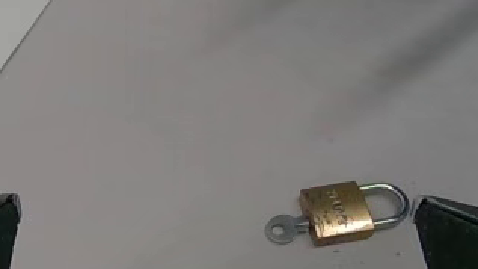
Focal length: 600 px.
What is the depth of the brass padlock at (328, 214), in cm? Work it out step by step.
Real span ~ 5.7 cm
Opposite edges: (267, 224), (409, 202)
Span in pixels = sqrt((409 - 267)**2 + (224 - 202)**2) = 144 px
Depth = focal length * real span / span in pixels = 600 * 5.7 / 144 = 23.8 cm
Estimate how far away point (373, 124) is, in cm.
26.0
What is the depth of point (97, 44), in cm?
30.1
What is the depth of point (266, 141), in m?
0.26
